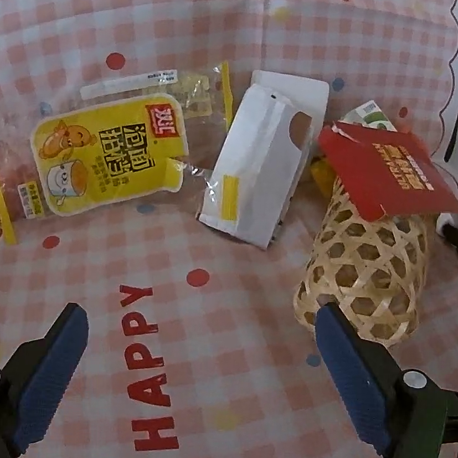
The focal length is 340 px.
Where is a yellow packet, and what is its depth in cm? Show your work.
Location: (108, 152)
Edges: (101, 105), (123, 200)
Apparent span = sqrt((123 - 101)**2 + (200 - 105)**2) = 98 px
Actual span ~ 8.1 cm
Depth = focal length * actual span / apparent span = 340 * 8.1 / 98 = 28.1 cm
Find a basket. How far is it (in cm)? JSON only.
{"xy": [370, 267], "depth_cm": 14.5}
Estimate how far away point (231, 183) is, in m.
0.256
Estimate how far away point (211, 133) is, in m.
0.282
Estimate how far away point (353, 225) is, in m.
0.171
